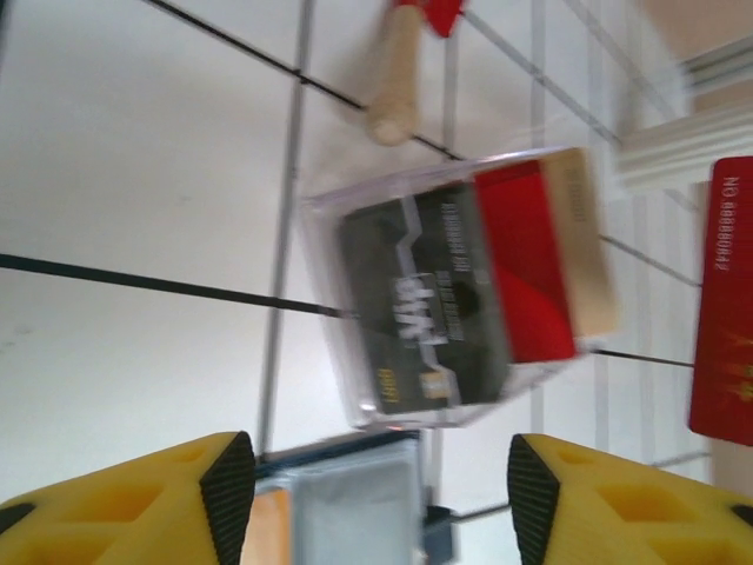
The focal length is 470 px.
Which is closer: the red credit card at 722,373, the black VIP card at 419,273?
Options: the black VIP card | the red credit card
the red credit card
What's the actual width across the black VIP card at 419,273?
Options: 58 mm | 110 mm
58 mm
Quick question, how long is the black VIP card at 419,273?
Options: 53 mm | 87 mm
87 mm
